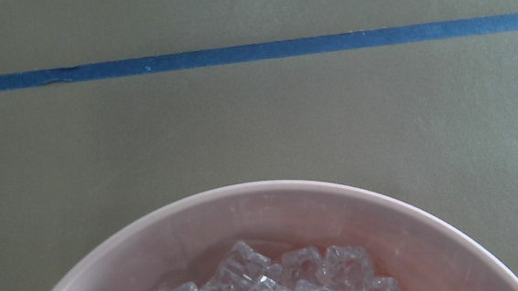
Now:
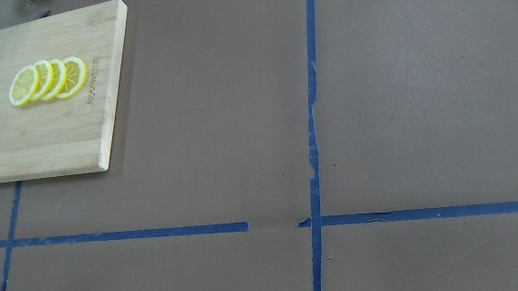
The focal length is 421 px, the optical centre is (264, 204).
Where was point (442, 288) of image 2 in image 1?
[151, 179]
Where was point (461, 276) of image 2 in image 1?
[177, 159]
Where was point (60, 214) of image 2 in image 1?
out of view
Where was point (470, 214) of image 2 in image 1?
[192, 66]
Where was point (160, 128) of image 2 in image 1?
out of view
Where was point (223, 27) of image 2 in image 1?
out of view
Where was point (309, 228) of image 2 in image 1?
out of view
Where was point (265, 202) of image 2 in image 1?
out of view
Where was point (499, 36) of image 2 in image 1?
out of view
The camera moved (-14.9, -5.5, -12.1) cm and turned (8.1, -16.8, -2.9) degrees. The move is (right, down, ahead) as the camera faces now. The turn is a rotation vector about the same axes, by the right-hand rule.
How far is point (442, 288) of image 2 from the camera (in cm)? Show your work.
Match in image 1: (151, 179)
Lens distortion: small
Corrected for the turn = (151, 179) rotated by (-8.1, 16.8, 2.9) degrees = (277, 236)
Parallax in x = 277 - 442 = -165 px
Pixels from centre = 277 - 264 = 13 px
Depth = (focal length * move right - pixels from centre * move ahead) / parallax = (421 * (-14.9) - 13 * (-12.1)) / (-165) = (-6272.9 - (-157.3)) / (-165) = -6115.6 / (-165) = 37.1 cm
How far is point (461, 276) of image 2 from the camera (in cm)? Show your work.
Match in image 1: (177, 159)
Lens distortion: small
Corrected for the turn = (177, 159) rotated by (-8.1, 16.8, 2.9) degrees = (303, 218)
Parallax in x = 303 - 461 = -158 px
Pixels from centre = 303 - 264 = 39 px
Depth = (focal length * move right - pixels from centre * move ahead) / parallax = (421 * (-14.9) - 39 * (-12.1)) / (-158) = (-6272.9 - (-471.9)) / (-158) = -5801 / (-158) = 36.7 cm
